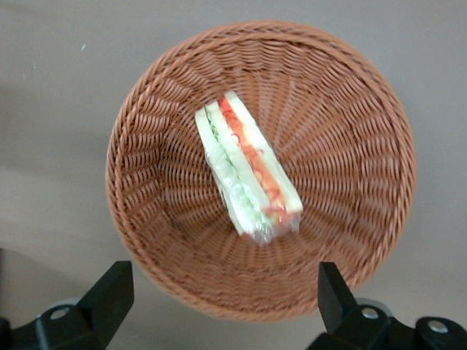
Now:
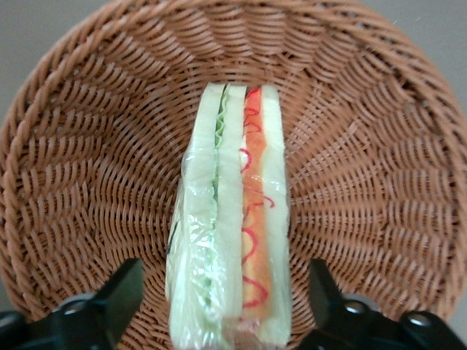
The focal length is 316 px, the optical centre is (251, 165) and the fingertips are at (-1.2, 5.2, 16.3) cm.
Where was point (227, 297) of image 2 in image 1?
[259, 200]
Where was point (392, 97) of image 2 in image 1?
[297, 55]
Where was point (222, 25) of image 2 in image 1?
[182, 77]
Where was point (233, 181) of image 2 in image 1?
[236, 152]
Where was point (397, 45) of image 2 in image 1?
[281, 28]
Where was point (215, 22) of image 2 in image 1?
[178, 78]
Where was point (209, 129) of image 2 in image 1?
[209, 135]
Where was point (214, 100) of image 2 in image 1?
[203, 119]
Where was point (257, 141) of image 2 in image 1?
[237, 125]
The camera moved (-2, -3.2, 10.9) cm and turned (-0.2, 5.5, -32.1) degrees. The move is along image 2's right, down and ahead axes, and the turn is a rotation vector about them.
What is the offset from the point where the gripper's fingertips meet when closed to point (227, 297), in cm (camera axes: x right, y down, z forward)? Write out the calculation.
Match in image 1: (259, 200)
Lens distortion: small
With the camera's turn undone = (259, 200) rotated by (0.2, -5.5, 32.1) degrees = (211, 190)
Disparity in y = 190 - 297 = -107 px
Pixels from centre = 190 - 165 = 25 px
Depth = (focal length * move down - pixels from centre * move ahead) / disparity = (316 * (-3.2) - 25 * 10.9) / (-107) = (-1011.2 - 272.5) / (-107) = -1283.7 / (-107) = 12.0 cm
Right of the camera = (x - centre x) * depth / focal length = (227 - 251) * 12.0 / 316 = -0.9 cm
Down from the camera = (y - centre y) * depth / focal length = (297 - 165) * 12.0 / 316 = 5.0 cm
From the fingertips = (right, down, depth) - fingertips = (-0.9, 5.0, 12.0) - (-1.2, 5.2, 16.3) = (0.3, -0.2, -4.3) cm
Between the fingers? maybe
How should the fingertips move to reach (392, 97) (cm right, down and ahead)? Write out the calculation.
Match in image 1: (297, 55)
Lens distortion: small
With the camera's turn undone = (297, 55) rotated by (0.2, -5.5, 32.1) degrees = (319, 88)
Disparity in x = 319 - 392 = -73 px
Pixels from centre = 319 - 251 = 68 px
Depth = (focal length * move right - pixels from centre * move ahead) / disparity = (316 * (-2) - 68 * 10.9) / (-73) = (-632 - 741.2) / (-73) = -1373.2 / (-73) = 18.8 cm
Right of the camera = (x - centre x) * depth / focal length = (392 - 251) * 18.8 / 316 = 8.4 cm
Down from the camera = (y - centre y) * depth / focal length = (97 - 165) * 18.8 / 316 = -4.0 cm
From the fingertips = (right, down, depth) - fingertips = (8.4, -4.0, 18.8) - (-1.2, 5.2, 16.3) = (9.6, -9.2, 2.5) cm
Between the fingers? no
